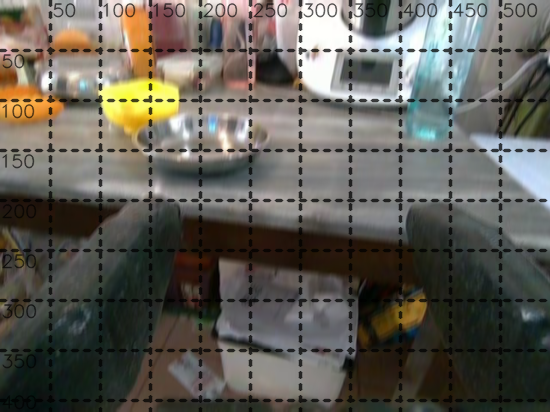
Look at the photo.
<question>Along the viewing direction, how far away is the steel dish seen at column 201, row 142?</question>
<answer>roughly 43.6 centimeters</answer>
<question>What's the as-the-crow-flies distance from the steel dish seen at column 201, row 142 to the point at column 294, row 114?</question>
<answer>roughly 22.0 centimeters</answer>
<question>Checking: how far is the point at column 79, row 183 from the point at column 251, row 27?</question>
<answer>roughly 54.6 centimeters</answer>
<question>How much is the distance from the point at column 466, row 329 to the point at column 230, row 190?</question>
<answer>roughly 28.8 centimeters</answer>
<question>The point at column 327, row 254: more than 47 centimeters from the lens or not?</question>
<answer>no</answer>
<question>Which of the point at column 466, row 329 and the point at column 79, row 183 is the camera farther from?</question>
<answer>the point at column 79, row 183</answer>
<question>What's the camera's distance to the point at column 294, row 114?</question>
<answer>roughly 60.0 centimeters</answer>
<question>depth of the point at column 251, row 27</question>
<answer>roughly 73.7 centimeters</answer>
